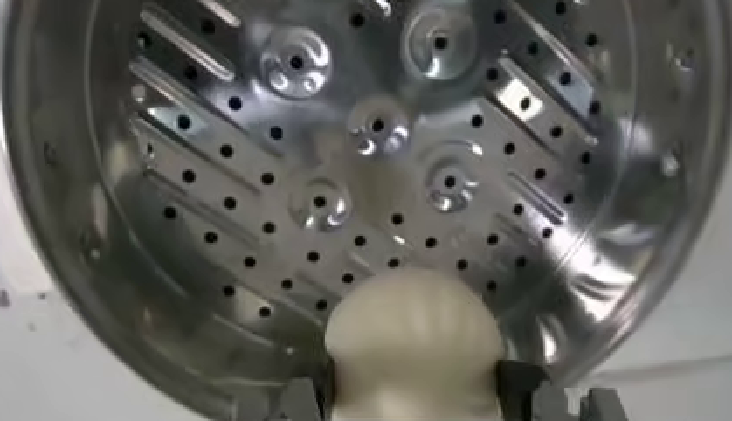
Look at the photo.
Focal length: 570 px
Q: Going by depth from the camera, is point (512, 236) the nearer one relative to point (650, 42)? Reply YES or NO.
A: NO
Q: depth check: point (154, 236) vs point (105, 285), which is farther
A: point (154, 236)
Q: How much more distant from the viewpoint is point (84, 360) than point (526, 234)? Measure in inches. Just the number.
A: 6.6
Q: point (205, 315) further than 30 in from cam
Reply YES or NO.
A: NO
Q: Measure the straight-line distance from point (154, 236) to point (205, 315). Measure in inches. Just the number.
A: 2.1
